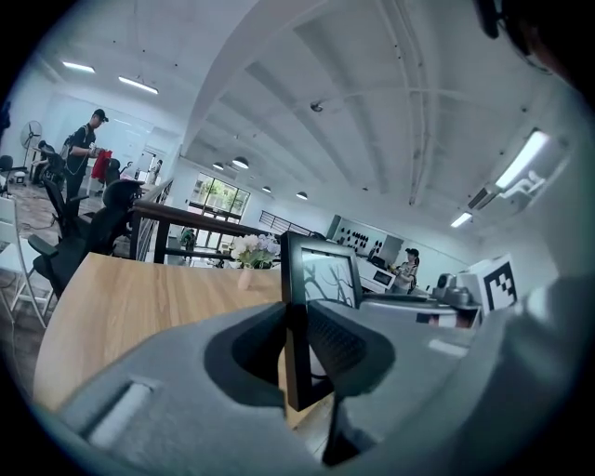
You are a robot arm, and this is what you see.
Estimate the camera's range to the spot at pixel [380, 270]. A rough figure will do. ~201 cm
Is the spot at pixel [274, 191] more remote from the camera than the spot at pixel [416, 194]? yes
The spot at pixel [416, 194] and the spot at pixel [397, 227]: distance? A rough figure will do. ~154 cm
please estimate depth for the spot at pixel [171, 215]
A rough figure will do. ~58 cm
Camera distance of the spot at pixel [397, 227]? A rough figure will do. ~470 cm
Which one is farther, camera-wise: the spot at pixel [190, 271] or the spot at pixel [289, 193]? the spot at pixel [289, 193]
